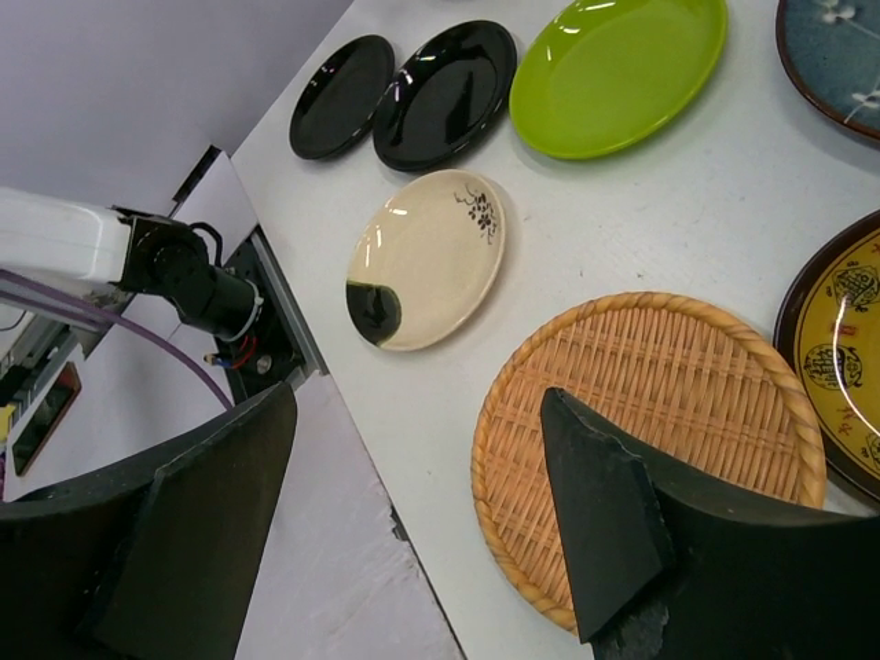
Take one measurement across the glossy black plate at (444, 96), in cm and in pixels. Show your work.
Actual size: about 14.8 cm
Edge pixels: (382, 161), (508, 34)
Size in pixels = sqrt((508 - 382)^2 + (161 - 34)^2) = 179 px
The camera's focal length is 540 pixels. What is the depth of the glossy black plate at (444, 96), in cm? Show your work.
Distance = focal length * actual size / size in pixels = 540 * 14.8 / 179 = 44.6 cm
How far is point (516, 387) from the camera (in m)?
0.33
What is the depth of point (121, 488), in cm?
7.6
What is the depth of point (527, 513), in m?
0.30
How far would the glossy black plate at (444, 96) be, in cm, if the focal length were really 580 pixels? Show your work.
Distance = focal length * actual size / size in pixels = 580 * 14.8 / 179 = 48.0 cm
